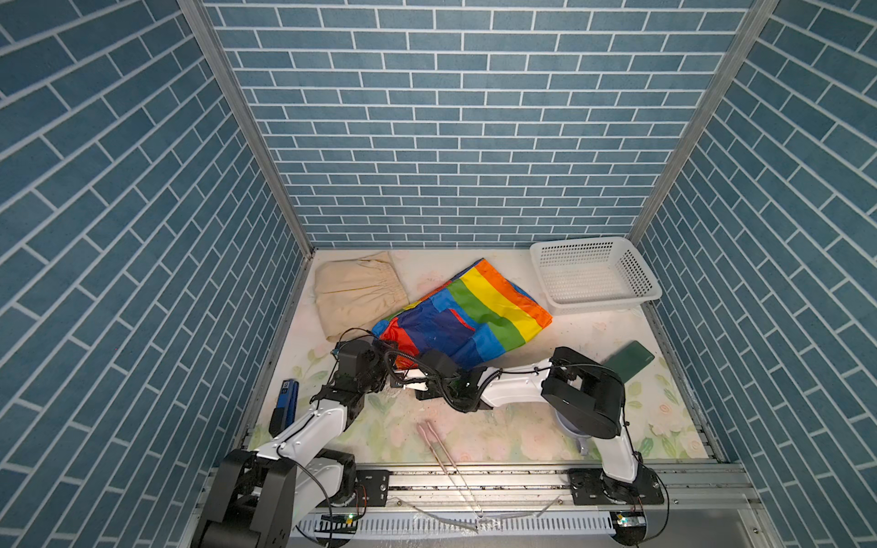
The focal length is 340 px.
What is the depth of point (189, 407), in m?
0.71
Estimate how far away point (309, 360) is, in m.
0.96
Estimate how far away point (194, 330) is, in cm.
72.9
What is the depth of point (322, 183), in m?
1.07
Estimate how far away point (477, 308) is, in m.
1.07
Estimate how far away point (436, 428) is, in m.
0.84
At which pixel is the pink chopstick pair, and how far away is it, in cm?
(435, 436), 79.8 cm
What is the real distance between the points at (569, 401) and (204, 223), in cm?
84.7
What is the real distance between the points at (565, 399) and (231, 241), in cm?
85.9
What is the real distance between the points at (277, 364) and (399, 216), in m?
0.59
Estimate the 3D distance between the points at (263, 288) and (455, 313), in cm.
57.8
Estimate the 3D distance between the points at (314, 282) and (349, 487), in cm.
66.2
